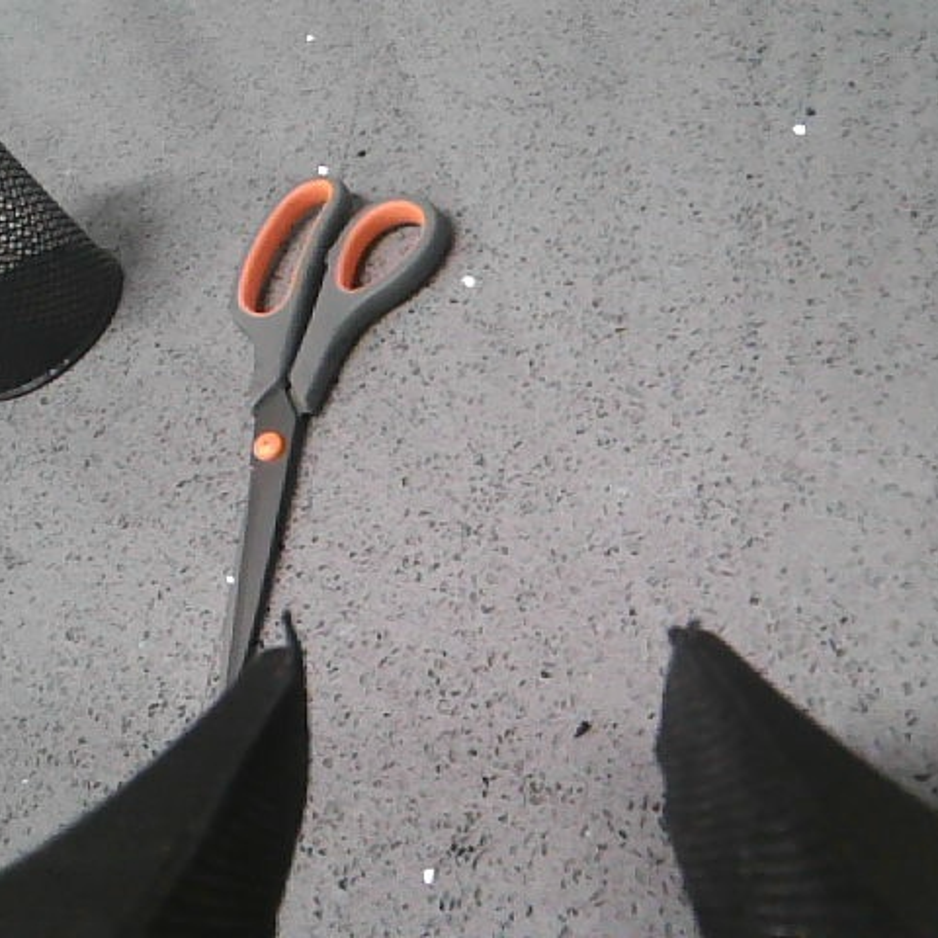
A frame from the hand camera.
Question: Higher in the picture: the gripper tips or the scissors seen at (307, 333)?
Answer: The scissors seen at (307, 333)

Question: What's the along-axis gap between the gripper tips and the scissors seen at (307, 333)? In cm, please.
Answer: 22.6 cm

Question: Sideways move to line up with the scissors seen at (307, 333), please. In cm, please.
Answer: Left: 6.0 cm

